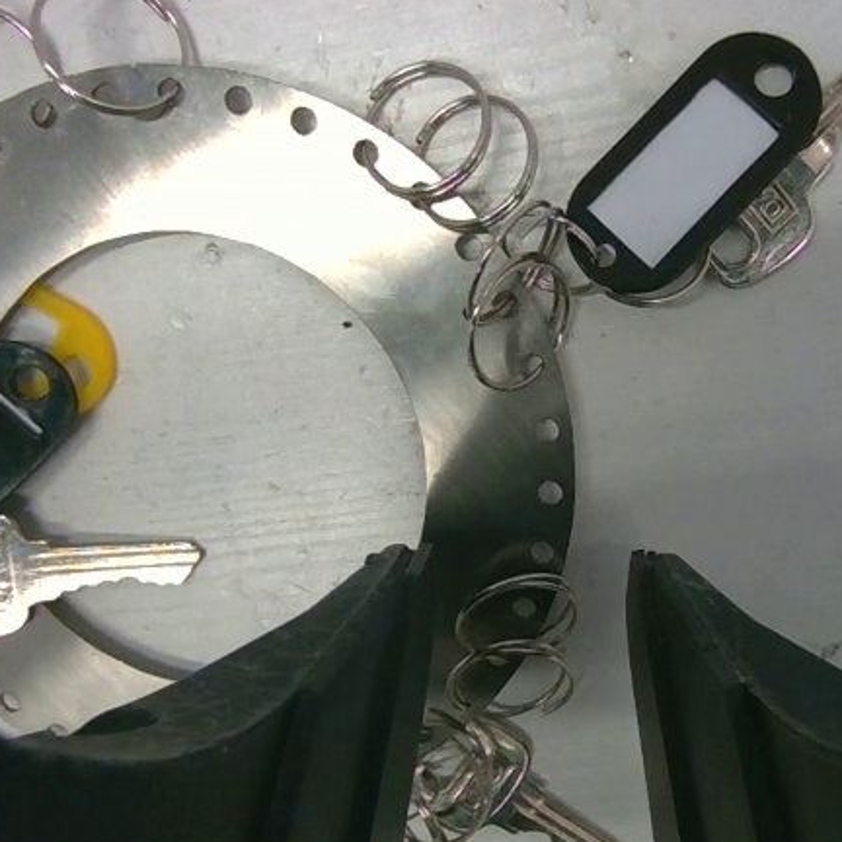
Q1. From which side should air be blown at the black-tagged key at (726, 129) to move it toward the photo's middle, left or right?
A1. right

Q2. Taking x to grow rightward, would the offset dx = x_object - x_centre for the black-tagged key at (726, 129) be negative or positive?
A2. positive

